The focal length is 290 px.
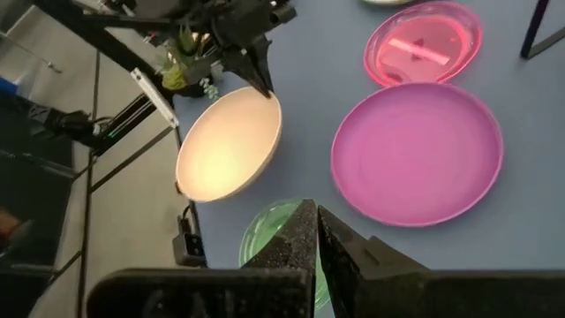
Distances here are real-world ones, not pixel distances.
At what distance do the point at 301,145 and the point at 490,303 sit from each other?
16.70 inches

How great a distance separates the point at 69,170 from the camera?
263.2 centimetres

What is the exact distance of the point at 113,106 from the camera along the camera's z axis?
265.5cm

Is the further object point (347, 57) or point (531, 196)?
point (347, 57)

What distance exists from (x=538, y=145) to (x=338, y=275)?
35.3 centimetres

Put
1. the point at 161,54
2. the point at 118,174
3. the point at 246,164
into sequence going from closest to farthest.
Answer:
the point at 246,164 < the point at 161,54 < the point at 118,174

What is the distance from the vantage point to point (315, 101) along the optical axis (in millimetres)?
481

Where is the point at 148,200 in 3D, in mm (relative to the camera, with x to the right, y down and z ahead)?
(-941, 277, 1991)

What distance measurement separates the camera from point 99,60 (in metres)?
3.314

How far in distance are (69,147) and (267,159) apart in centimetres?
313.5

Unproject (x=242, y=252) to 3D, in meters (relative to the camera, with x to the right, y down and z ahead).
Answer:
(-0.062, 0.136, 0.428)

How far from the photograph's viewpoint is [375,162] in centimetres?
38.3

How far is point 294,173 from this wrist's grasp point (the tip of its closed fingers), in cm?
33.4

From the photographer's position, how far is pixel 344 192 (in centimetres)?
37.0

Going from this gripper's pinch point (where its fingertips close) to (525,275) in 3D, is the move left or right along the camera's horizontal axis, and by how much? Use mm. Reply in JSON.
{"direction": "right", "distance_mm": 19}

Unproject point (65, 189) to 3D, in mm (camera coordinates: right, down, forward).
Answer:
(-1947, 253, 2535)

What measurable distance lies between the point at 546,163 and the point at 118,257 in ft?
7.283

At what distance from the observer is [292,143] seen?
0.469 metres

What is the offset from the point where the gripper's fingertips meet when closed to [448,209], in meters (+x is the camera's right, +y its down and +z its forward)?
(0.170, 0.035, 0.202)

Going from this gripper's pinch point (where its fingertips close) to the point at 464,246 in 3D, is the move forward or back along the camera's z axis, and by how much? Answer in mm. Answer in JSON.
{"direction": "forward", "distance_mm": 193}

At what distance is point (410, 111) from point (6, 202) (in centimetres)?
289.4

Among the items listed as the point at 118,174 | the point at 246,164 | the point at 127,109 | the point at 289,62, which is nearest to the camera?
the point at 246,164

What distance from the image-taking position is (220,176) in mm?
427

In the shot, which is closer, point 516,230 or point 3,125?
point 516,230

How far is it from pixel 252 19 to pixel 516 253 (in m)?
0.374

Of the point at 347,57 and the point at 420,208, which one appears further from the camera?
the point at 347,57

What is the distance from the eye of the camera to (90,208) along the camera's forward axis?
7.611ft
